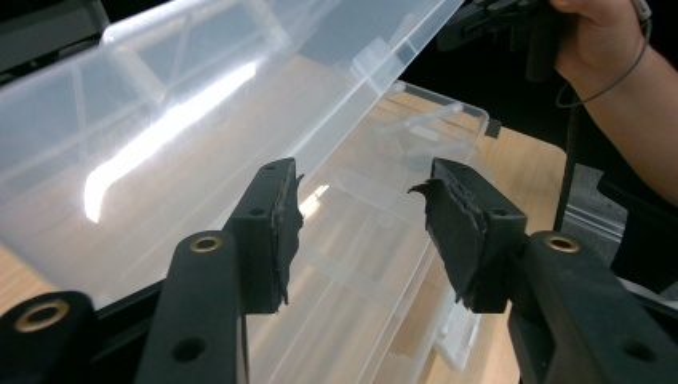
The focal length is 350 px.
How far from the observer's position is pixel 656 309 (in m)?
0.06

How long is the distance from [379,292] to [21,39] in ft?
5.77

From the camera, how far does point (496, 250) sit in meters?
0.08

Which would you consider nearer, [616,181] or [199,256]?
[199,256]

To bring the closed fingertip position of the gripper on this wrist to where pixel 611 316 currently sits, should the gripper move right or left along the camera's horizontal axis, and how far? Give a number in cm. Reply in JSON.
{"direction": "right", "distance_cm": 3.3}

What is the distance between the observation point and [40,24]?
1372 millimetres

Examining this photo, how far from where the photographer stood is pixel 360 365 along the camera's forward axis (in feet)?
1.06

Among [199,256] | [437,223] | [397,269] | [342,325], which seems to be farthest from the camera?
[397,269]

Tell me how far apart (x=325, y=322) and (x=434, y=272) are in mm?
133

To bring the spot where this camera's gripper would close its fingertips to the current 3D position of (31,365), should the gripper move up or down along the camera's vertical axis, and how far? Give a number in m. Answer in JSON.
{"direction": "down", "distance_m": 0.017}

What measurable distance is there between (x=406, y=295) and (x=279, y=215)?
1.049ft

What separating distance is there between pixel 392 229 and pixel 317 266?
0.10 metres

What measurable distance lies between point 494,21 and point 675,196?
1.009 ft

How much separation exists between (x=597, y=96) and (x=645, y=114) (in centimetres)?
4.8

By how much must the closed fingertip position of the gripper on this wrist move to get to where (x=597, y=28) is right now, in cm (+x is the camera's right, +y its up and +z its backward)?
(20.7, 14.5, -17.5)

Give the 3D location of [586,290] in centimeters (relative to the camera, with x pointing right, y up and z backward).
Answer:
(4.3, -1.7, -5.9)

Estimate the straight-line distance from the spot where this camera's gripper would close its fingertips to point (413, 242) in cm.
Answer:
31.8

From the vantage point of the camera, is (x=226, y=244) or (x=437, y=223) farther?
(x=437, y=223)

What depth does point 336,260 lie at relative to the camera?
1.301 ft

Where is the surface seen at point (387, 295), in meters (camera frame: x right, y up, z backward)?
(0.052, -0.110, -0.372)

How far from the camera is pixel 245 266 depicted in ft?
0.26

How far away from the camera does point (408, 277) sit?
0.39 metres

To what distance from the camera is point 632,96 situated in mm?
328

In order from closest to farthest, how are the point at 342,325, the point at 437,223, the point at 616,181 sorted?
the point at 437,223 → the point at 342,325 → the point at 616,181

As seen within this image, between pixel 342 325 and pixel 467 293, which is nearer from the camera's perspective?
pixel 467 293

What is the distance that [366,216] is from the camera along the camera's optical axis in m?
0.43

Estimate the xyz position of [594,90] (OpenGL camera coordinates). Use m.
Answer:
(0.250, 0.100, -0.337)
